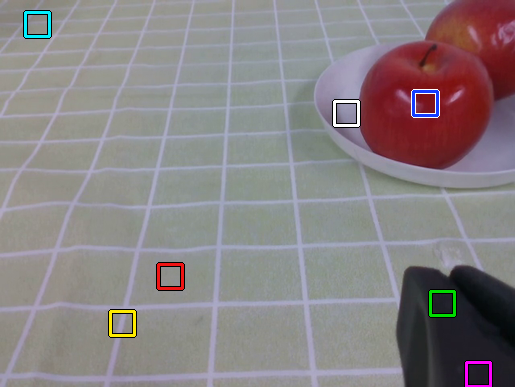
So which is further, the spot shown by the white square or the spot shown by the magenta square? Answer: The spot shown by the white square sits farther back.
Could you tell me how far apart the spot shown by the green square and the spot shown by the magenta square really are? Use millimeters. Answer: Best guess: 25 mm.
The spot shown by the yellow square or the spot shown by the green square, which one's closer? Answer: The nearer one is the spot shown by the green square.
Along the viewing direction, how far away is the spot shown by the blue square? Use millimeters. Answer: About 282 mm from the camera.
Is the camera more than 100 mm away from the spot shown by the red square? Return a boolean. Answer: true
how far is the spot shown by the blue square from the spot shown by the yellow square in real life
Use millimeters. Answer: About 208 mm.
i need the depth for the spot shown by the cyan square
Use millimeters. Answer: Somewhere near 564 mm.
